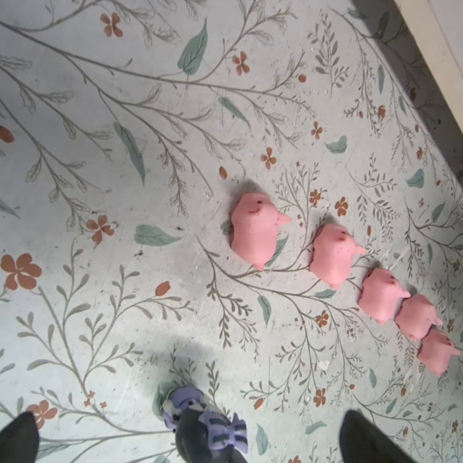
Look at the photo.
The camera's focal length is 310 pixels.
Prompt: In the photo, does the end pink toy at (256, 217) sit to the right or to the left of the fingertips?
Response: Right

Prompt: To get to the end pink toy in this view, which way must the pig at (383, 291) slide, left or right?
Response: Left

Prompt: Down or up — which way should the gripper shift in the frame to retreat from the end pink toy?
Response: Down

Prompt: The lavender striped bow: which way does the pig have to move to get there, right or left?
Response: Left

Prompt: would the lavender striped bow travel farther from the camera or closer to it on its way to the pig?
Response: Farther

